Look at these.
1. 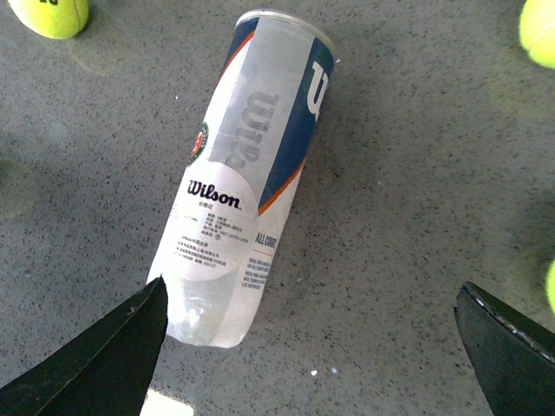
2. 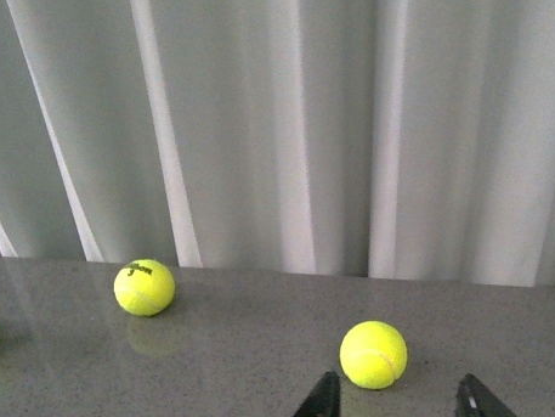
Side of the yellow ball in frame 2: right.
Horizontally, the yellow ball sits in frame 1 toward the left.
